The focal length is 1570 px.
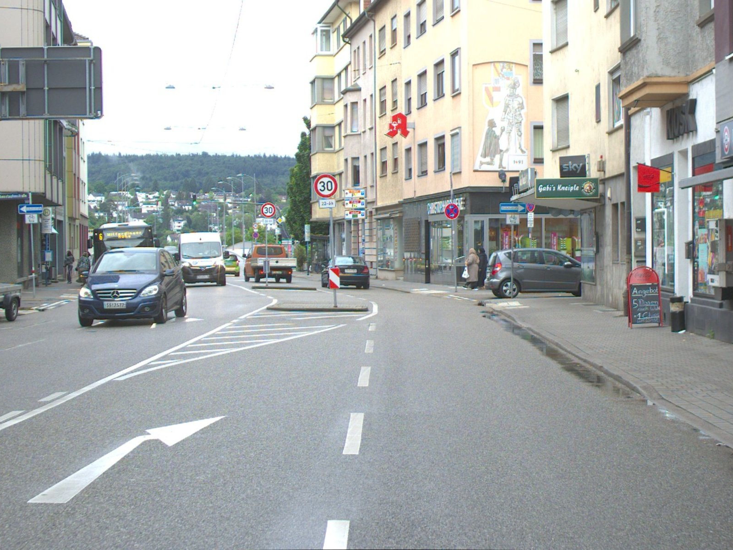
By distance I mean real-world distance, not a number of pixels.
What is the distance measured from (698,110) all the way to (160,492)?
62.0 feet

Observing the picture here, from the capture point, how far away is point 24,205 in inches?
2245

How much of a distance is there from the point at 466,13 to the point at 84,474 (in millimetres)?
53843

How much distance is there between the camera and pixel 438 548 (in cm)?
823

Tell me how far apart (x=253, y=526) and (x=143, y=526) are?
64 cm

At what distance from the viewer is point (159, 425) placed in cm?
1357

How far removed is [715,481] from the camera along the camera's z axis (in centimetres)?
1058

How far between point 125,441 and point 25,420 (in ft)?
6.10

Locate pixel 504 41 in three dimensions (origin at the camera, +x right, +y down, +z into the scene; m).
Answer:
(5.27, -8.84, 59.86)

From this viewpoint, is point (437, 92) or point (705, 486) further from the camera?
point (437, 92)

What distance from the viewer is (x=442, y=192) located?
68774mm

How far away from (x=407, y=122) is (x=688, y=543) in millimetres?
63964

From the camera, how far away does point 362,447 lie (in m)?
12.1

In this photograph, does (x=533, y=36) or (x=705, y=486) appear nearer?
(x=705, y=486)

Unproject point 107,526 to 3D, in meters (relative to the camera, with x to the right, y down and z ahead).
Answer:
(-1.43, 1.38, 8.68)

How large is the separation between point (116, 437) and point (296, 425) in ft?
6.03

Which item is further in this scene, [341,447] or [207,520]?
[341,447]

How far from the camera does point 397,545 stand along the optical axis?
8.21 metres

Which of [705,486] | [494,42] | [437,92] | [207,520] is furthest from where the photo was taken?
[437,92]

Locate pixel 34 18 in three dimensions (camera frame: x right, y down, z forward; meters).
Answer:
(-11.66, -8.95, 55.12)

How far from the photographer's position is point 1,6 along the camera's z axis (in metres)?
54.7

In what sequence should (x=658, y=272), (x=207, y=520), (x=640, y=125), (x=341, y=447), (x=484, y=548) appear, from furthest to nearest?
(x=640, y=125) > (x=658, y=272) > (x=341, y=447) > (x=207, y=520) > (x=484, y=548)

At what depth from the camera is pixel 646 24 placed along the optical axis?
29.4m
